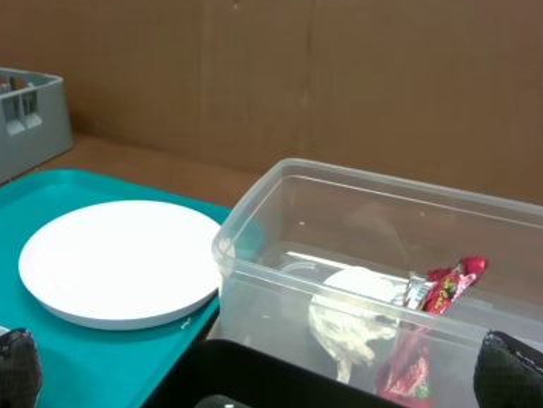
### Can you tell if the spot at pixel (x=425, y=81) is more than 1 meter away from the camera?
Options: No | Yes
No

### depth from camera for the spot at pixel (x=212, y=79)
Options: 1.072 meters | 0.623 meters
0.623 meters

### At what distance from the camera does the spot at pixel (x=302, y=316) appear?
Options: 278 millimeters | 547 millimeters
278 millimeters

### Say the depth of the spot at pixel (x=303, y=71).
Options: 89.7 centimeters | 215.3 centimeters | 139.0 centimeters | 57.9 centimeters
57.9 centimeters

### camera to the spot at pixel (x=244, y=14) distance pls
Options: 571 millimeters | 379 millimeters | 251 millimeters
571 millimeters

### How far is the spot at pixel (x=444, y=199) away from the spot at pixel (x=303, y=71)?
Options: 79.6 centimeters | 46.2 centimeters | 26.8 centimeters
26.8 centimeters

